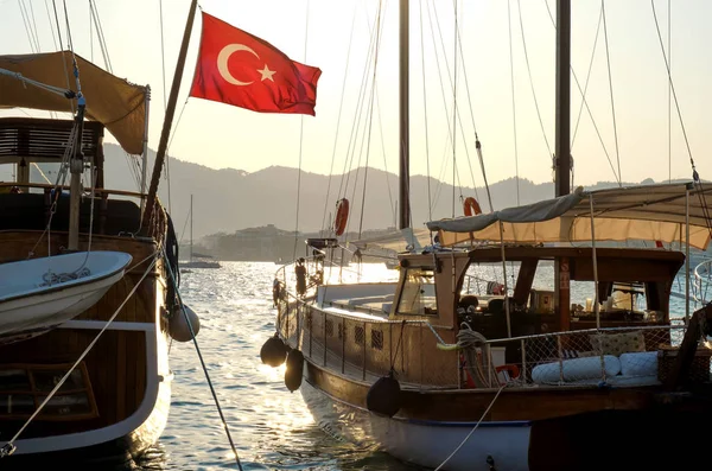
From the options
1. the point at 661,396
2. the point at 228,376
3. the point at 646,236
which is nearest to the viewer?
the point at 661,396

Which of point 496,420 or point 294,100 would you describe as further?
point 294,100

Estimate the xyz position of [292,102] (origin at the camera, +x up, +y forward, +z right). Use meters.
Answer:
(2.30, 14.87, -1.10)

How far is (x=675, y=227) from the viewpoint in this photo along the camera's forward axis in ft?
44.9

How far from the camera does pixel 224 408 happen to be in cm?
1961

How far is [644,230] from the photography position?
13867mm

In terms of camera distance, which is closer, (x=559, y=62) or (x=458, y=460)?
(x=458, y=460)

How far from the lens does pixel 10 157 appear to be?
15531mm

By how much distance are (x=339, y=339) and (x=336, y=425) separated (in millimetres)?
1539

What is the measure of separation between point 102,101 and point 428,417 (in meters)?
8.20

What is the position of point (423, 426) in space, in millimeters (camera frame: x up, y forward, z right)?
(-2625, 11805, 921)

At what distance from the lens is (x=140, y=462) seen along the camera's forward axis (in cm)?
1369

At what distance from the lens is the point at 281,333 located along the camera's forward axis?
21453 millimetres

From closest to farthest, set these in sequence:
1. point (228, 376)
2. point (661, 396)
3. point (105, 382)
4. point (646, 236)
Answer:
point (661, 396), point (105, 382), point (646, 236), point (228, 376)

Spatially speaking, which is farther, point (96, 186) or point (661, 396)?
point (96, 186)

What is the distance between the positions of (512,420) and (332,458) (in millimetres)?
4750

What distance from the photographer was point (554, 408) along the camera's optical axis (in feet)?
33.1

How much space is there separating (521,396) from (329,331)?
6.67 meters

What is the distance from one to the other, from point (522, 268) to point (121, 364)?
591 centimetres

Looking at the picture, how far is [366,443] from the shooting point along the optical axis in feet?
45.7

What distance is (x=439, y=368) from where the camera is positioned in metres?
11.8

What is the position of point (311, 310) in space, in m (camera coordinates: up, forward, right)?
(-1.57, 18.00, -0.93)

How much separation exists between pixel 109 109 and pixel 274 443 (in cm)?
675
